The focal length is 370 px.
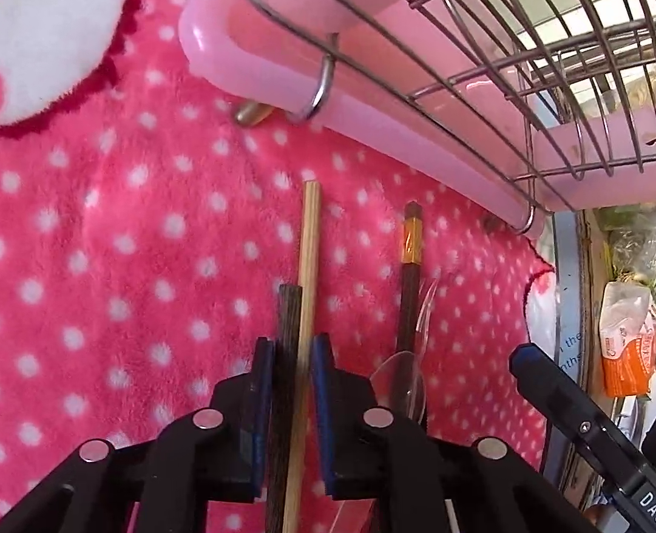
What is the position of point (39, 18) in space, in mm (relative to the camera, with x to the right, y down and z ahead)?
(-99, -87, 79)

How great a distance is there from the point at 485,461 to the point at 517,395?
0.773 feet

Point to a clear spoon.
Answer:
(403, 384)

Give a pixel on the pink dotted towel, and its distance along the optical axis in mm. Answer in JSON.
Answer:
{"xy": [60, 276], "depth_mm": 87}

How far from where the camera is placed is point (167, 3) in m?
0.11

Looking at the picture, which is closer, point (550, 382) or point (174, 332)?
point (174, 332)

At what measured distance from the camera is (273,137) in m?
0.14

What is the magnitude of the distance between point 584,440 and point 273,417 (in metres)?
0.13

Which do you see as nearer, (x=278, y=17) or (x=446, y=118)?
(x=278, y=17)

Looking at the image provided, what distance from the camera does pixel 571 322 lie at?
38.1 cm

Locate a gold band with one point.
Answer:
(413,256)

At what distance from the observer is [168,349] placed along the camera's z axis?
0.11m

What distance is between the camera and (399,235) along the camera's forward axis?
17.8 centimetres

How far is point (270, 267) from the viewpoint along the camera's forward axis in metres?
0.13

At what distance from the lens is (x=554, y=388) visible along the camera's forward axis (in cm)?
13.3

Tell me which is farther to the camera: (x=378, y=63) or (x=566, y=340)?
(x=566, y=340)

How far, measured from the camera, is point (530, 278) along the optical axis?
0.29 meters

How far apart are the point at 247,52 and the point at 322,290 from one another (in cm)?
9.1

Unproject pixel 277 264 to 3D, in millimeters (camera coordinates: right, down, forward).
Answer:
(-18, -1, 134)

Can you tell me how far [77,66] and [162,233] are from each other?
0.218 feet
